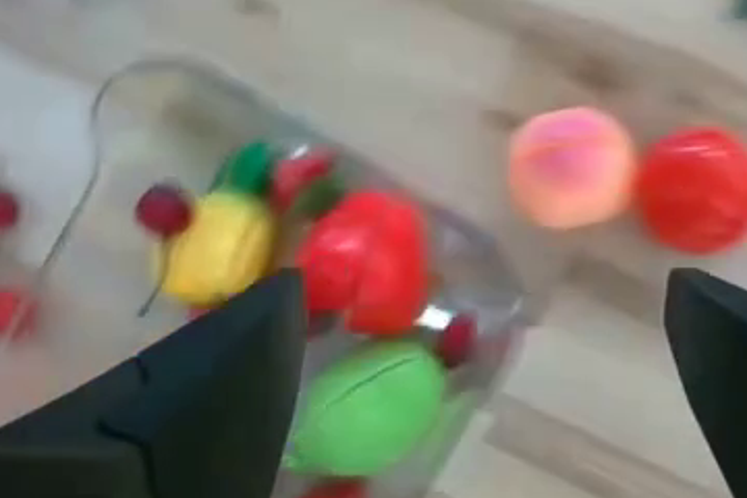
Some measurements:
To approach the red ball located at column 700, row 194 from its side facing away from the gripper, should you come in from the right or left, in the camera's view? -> Right
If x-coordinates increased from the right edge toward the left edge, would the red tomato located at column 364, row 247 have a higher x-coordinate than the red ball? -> Yes
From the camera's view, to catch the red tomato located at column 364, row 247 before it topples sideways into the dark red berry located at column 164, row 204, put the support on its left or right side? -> Left
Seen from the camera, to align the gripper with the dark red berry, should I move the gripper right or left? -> Left
